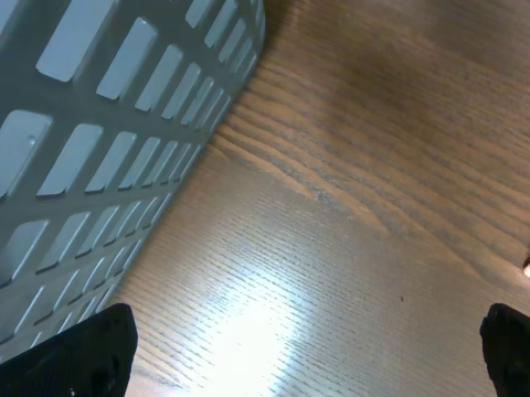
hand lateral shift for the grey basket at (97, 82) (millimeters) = left 59
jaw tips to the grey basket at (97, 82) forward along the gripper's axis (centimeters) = 3.6
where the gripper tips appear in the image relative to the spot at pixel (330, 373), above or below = above
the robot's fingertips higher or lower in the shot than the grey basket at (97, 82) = lower
